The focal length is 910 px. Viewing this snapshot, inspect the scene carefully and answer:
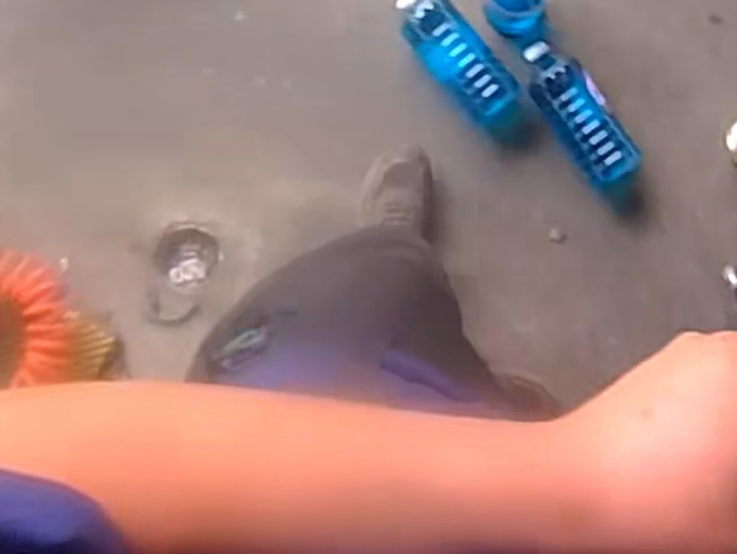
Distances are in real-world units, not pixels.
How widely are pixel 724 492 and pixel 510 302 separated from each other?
112.5 centimetres

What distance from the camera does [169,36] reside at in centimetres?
149.0

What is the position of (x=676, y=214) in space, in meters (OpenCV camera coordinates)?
(0.485, -0.097, 1.379)

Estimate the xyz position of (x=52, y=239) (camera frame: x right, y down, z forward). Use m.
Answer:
(-0.485, -0.067, 1.535)

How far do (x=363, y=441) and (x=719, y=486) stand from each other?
0.137 m

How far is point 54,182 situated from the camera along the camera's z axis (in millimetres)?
1529

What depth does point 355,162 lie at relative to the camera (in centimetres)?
147.2

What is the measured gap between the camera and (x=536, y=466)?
14.13 inches

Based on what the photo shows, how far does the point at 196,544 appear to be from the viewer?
0.350m

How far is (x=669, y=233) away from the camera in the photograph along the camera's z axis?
138.6cm

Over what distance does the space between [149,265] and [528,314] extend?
0.602 meters

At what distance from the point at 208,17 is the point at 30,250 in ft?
1.494

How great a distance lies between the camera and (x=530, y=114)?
1398 mm

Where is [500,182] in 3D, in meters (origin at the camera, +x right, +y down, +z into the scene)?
(0.212, -0.150, 1.433)

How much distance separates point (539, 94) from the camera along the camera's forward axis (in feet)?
4.488

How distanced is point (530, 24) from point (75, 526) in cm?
117.4

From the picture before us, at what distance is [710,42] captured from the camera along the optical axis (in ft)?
4.410

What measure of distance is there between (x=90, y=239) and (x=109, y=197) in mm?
71
